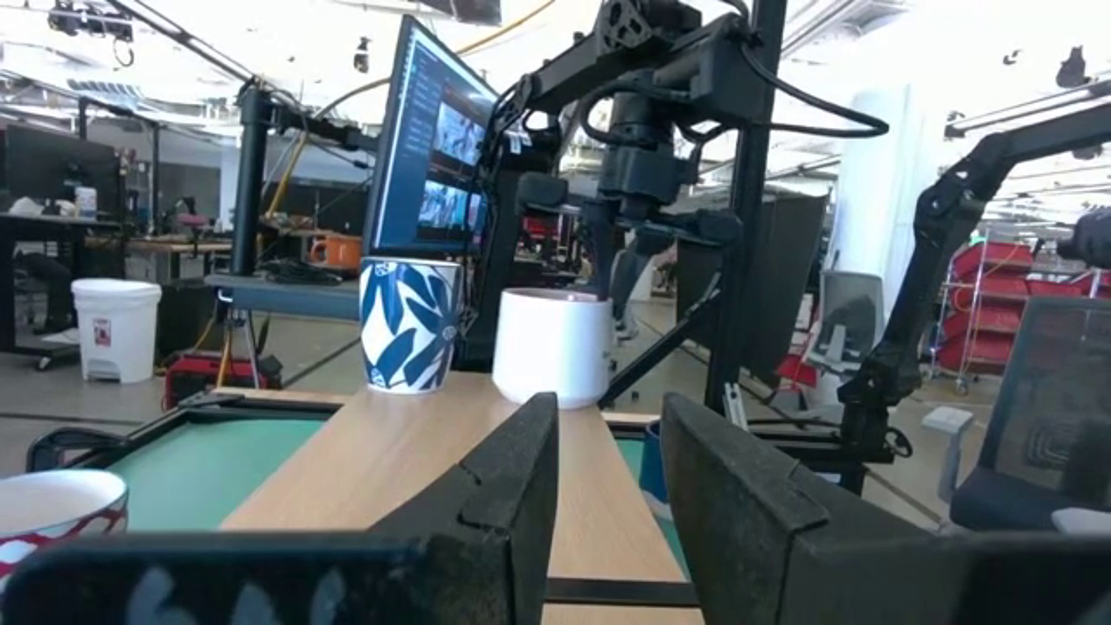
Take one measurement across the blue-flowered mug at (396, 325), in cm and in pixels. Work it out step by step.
Actual size ≈ 7.4 cm
Endpoints: (361, 323), (455, 329)
Size in pixels = √((455 - 361)² + (329 - 323)²) = 94 px
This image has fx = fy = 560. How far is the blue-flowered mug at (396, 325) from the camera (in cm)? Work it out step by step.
Distance = focal length × actual size / size in pixels = 560 × 7.4 / 94 = 44.1 cm
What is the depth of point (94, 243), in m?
3.444
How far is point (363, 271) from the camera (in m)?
0.449
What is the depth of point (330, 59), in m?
4.433
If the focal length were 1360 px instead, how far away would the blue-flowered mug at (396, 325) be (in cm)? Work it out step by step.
Distance = focal length × actual size / size in pixels = 1360 × 7.4 / 94 = 107.1 cm
